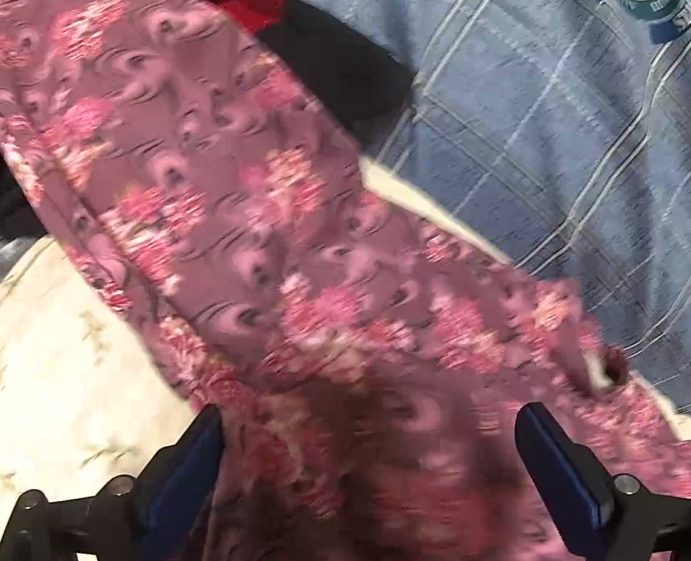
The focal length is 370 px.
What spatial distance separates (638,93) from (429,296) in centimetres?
19.9

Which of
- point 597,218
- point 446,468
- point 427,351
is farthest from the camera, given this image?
point 597,218

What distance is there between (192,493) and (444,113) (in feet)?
0.731

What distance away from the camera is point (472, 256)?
207mm

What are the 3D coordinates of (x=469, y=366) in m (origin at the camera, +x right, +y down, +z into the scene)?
(0.058, 0.040, 0.165)

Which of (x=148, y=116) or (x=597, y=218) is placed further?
(x=597, y=218)

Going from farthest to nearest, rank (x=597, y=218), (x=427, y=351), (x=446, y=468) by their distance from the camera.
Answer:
(x=597, y=218) > (x=427, y=351) > (x=446, y=468)

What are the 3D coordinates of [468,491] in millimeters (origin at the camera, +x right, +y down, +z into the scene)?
(47, 83, 124)

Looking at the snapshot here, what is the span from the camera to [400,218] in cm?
20.2

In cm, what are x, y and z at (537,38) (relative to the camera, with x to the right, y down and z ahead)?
(11.3, -15.2, 17.1)

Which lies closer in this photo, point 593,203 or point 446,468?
point 446,468

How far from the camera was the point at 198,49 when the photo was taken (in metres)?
0.153

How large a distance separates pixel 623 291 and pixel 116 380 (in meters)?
0.304

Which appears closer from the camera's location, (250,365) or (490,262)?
(250,365)

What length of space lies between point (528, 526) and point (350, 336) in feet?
0.375

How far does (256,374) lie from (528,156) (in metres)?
0.196

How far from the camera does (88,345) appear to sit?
0.384ft

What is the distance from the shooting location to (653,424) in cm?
19.4

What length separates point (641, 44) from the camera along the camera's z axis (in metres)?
0.149

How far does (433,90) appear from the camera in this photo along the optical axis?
7.89 inches

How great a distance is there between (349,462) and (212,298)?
0.265 feet

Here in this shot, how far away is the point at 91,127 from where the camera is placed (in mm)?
127

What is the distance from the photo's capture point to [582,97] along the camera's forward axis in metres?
0.178
